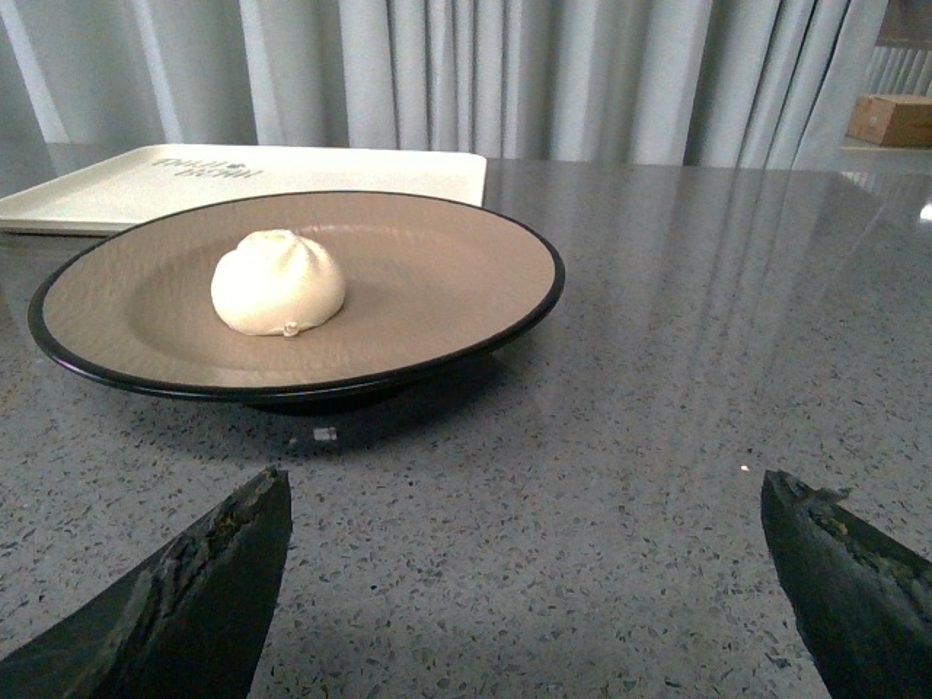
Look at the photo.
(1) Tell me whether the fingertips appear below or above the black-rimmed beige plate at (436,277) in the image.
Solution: The fingertips appear below the black-rimmed beige plate at (436,277) in the image.
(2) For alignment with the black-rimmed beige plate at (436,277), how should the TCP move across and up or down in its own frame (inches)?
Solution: Go 1.0 inches left and 1.9 inches down.
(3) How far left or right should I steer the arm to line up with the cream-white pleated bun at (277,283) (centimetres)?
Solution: Maybe 8.7 centimetres left.
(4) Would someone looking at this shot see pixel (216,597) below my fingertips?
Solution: Yes.
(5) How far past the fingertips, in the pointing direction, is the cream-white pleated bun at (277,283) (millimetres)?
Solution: That'd be 147 millimetres.
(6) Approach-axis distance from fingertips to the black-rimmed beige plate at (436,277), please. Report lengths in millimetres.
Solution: I'd say 210 millimetres.
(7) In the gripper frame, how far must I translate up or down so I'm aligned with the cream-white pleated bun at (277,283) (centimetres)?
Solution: Move the gripper 2.4 centimetres down.
